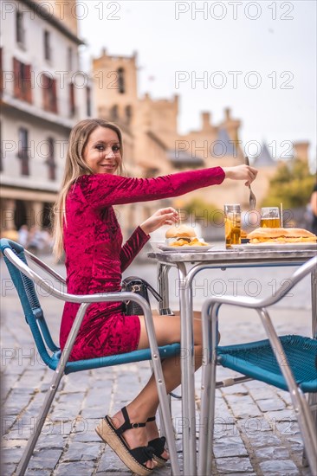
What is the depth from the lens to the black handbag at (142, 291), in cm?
293.6
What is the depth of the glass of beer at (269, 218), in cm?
314.6
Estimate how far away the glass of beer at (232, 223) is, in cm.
301.6
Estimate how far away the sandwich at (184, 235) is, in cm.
308.2
